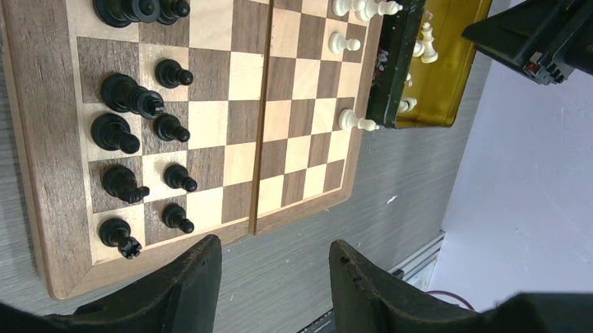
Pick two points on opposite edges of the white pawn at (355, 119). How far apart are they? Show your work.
Actual size ≈ 3.1 cm
Endpoints: (339, 118), (373, 121)
Size in pixels = sqrt((373 - 339)^2 + (121 - 118)^2) = 34 px
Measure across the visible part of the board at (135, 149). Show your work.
Actual size ≈ 14.6 cm
Endpoints: (19, 149), (257, 149)
Size in pixels = 257 - 19 = 238 px
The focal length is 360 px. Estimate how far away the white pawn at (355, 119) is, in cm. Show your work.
Depth = focal length * actual size / size in pixels = 360 * 3.1 / 34 = 32.8 cm
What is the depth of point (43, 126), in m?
0.17
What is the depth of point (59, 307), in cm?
22.9
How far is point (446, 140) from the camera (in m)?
0.63
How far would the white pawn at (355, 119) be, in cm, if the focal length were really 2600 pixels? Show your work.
Depth = focal length * actual size / size in pixels = 2600 * 3.1 / 34 = 237.1 cm
